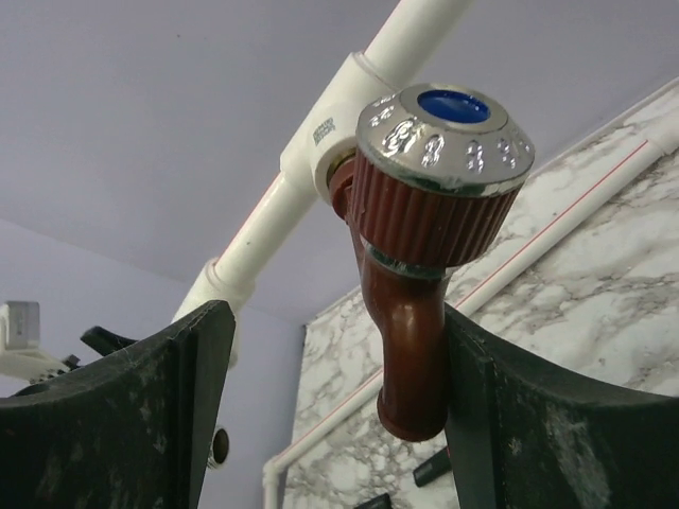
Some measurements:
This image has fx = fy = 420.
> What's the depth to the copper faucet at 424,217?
Around 0.099m.
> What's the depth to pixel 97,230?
Around 0.798m.
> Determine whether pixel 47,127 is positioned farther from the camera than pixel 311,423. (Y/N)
N.
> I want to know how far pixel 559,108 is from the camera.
Around 0.534m.
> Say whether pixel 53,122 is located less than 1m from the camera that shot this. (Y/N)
Y.
